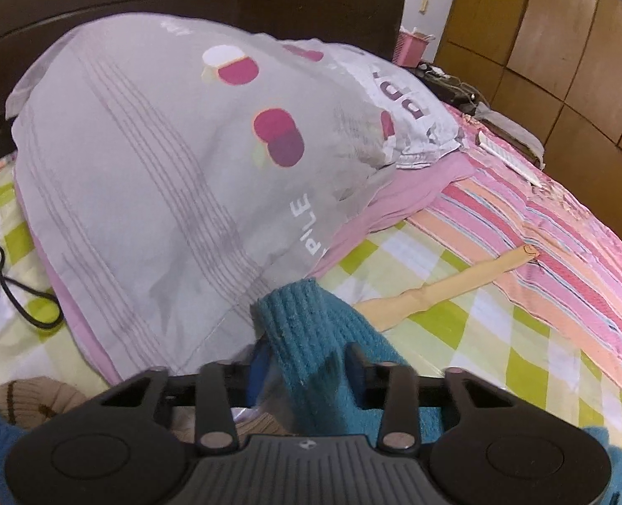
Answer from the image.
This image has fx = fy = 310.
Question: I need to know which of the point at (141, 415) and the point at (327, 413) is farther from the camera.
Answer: the point at (327, 413)

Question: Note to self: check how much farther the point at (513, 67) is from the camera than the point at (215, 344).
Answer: around 1160 mm

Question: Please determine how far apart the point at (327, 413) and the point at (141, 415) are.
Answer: around 97 mm

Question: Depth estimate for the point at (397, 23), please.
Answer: around 829 mm

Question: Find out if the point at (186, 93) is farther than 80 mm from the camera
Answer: yes

